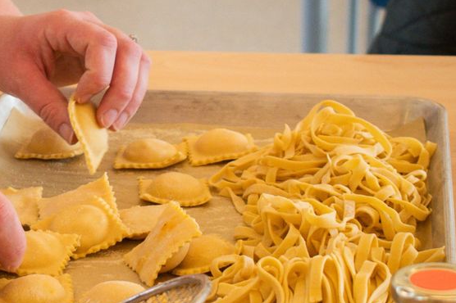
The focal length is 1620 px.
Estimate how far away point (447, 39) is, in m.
1.72
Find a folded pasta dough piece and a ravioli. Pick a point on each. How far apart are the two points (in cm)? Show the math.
Folded pasta dough piece: pixel (87, 225), depth ≈ 111.7 cm
Ravioli: pixel (36, 253), depth ≈ 108.8 cm
Offset in the image plane ≈ 3.8 cm
Depth offset = 111.7 − 108.8 = 2.9 cm
Total distance = √(offset in the image plane² + depth offset²) = √(3.8² + 2.9²) = 4.8 cm
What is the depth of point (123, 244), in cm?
113.7
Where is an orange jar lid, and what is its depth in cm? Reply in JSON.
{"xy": [439, 287], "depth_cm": 78.4}
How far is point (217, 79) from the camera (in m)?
1.38
